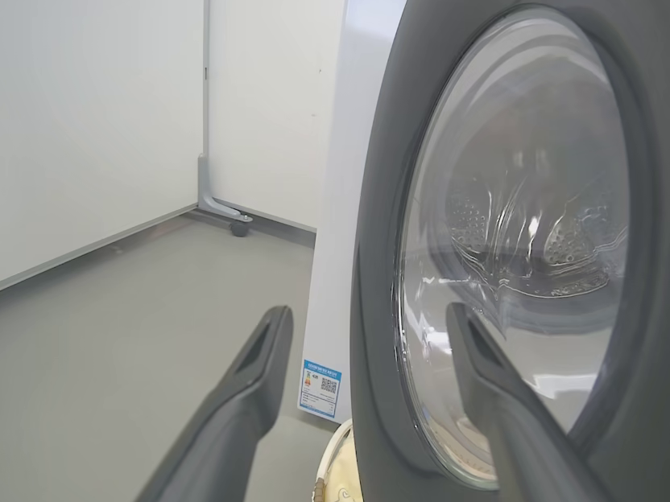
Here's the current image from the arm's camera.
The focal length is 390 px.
The camera is separated from the blue label sticker at (x=320, y=388) by 62.3 centimetres.
Between the white wall panels at (x=6, y=125) and pixel (x=368, y=1), the one more in the foreground is pixel (x=368, y=1).
From the lens, pixel (x=24, y=413) is about 62.4 centimetres away.
Pixel (x=278, y=26) has a depth from the camera of 109.4 centimetres.
